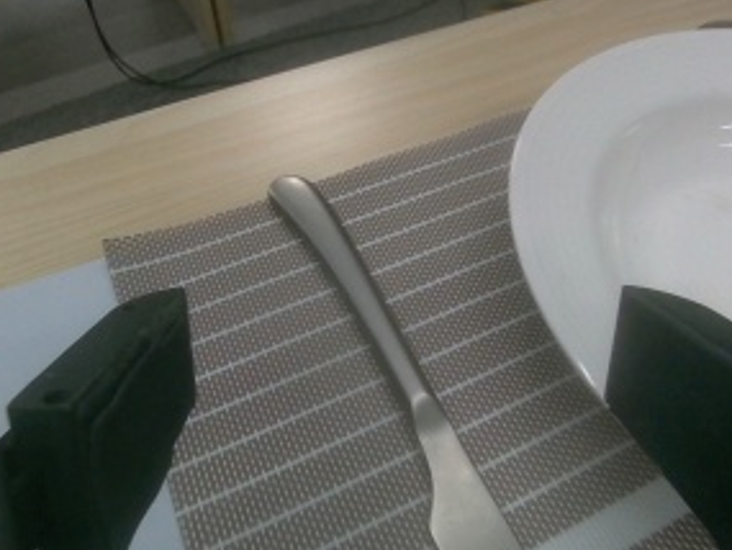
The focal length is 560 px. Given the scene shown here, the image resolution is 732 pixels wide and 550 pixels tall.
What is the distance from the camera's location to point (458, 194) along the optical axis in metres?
0.22

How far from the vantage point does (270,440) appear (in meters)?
0.17

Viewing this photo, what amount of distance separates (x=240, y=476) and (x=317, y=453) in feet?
0.08

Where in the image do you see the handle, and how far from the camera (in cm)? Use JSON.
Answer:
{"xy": [381, 348], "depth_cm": 18.2}

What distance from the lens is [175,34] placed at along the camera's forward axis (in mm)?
1267

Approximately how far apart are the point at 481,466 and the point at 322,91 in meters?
0.20

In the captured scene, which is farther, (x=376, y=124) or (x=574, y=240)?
(x=376, y=124)

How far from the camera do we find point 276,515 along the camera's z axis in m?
0.15

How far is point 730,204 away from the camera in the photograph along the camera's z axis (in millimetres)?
215

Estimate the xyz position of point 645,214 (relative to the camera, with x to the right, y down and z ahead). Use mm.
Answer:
(103, -22, 208)

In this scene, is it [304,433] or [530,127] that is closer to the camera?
[304,433]

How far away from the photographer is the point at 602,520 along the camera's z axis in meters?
0.16

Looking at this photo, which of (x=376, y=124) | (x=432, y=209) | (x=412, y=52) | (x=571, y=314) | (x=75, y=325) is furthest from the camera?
(x=412, y=52)

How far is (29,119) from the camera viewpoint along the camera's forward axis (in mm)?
1115

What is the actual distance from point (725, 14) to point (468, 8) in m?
1.15

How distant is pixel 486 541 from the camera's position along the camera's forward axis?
0.501 feet

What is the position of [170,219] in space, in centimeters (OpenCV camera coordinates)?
(-8.4, -2.4, 23.6)

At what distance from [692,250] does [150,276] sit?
19.4 cm
